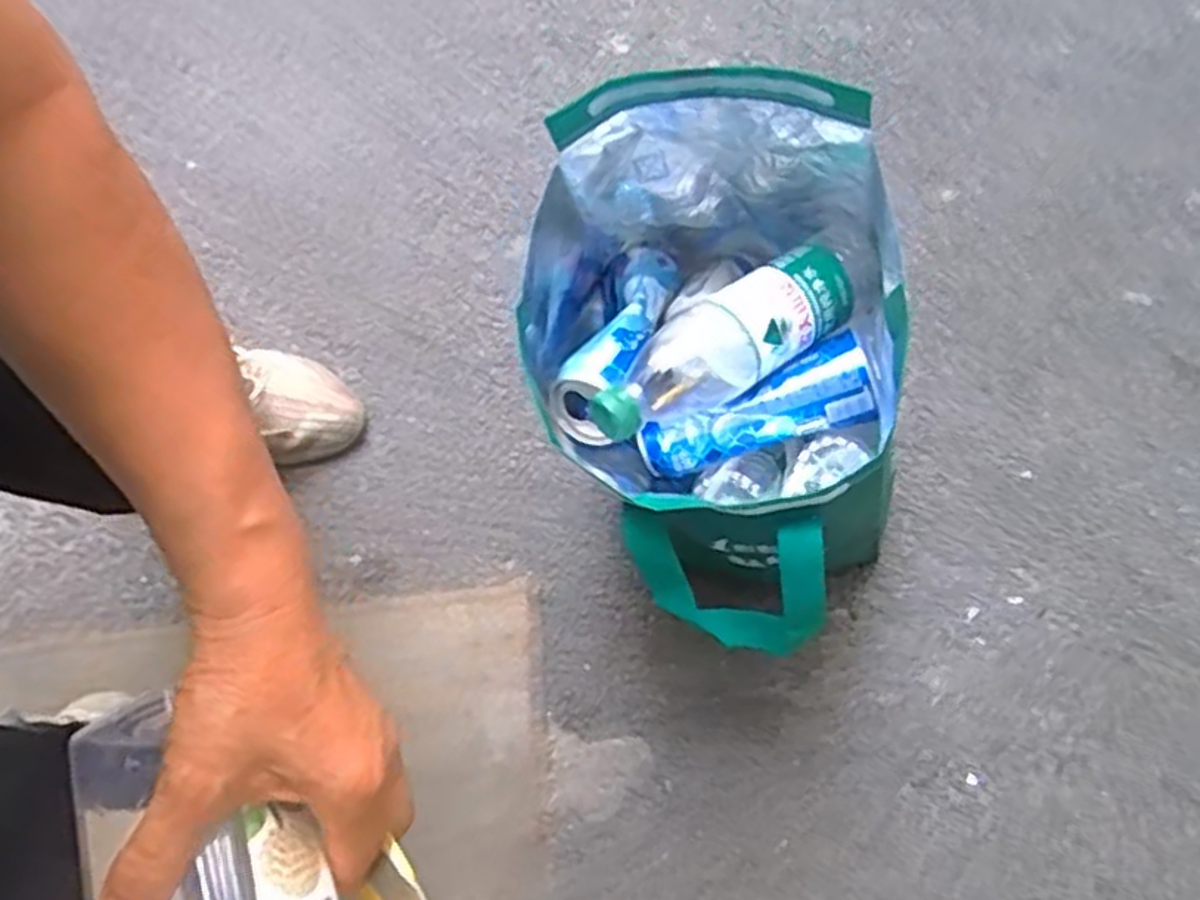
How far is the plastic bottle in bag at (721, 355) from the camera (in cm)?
61.1
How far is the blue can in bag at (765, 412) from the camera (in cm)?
61.8
